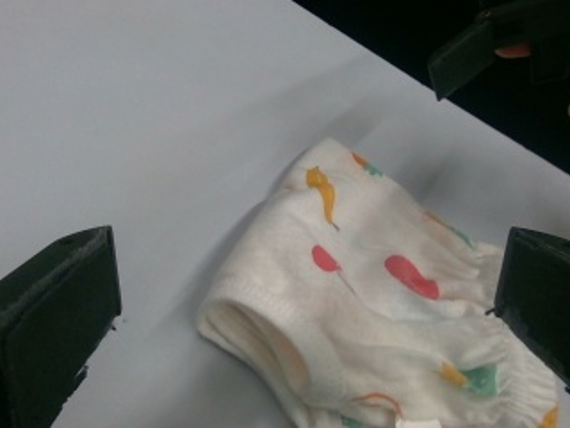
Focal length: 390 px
Would you say pixel (171, 329) lies more than 30 cm from where the camera is? Reply YES or NO.
=> NO
how far past pixel (95, 309) is pixel (223, 398), depth-wise
[cm]
=> 6.0
Let me know the depth of pixel (63, 74). [cm]
=> 22.0
Would you say pixel (293, 246) is behind pixel (316, 198), depth-wise, from the camera's view? Reply YES or NO.
=> NO
